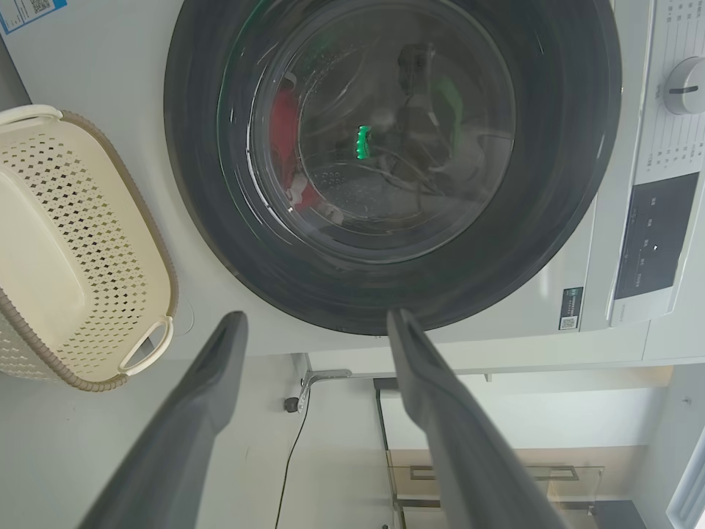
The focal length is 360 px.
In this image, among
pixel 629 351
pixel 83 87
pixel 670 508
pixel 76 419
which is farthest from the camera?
pixel 670 508

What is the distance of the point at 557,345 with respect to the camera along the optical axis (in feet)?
3.832

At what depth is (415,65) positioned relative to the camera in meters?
0.417

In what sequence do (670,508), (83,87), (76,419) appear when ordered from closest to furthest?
(83,87)
(76,419)
(670,508)

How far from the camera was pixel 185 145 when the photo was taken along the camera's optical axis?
382 millimetres

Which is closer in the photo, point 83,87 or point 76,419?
point 83,87

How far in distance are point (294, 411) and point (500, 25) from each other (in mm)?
1254

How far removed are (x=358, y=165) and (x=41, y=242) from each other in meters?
0.435

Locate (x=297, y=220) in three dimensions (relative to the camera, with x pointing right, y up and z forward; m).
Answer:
(-0.074, 0.058, 0.482)

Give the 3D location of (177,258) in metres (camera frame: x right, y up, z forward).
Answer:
(-0.244, 0.007, 0.480)

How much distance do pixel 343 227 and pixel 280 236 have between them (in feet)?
0.288

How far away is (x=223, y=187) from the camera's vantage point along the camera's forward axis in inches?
16.20

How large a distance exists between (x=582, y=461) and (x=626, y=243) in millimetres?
4238

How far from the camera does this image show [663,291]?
47.7 cm

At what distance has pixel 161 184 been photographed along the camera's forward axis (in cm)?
43.5

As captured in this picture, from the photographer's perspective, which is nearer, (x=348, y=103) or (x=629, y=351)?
(x=348, y=103)

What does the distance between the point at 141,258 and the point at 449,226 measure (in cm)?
41.0

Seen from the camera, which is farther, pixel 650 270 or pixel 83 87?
pixel 650 270

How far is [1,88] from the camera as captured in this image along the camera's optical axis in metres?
0.400

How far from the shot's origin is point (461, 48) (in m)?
0.392

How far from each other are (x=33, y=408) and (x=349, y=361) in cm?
101.1

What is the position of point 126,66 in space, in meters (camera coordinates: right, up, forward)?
(-0.253, 0.224, 0.383)

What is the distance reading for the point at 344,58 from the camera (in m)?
0.428
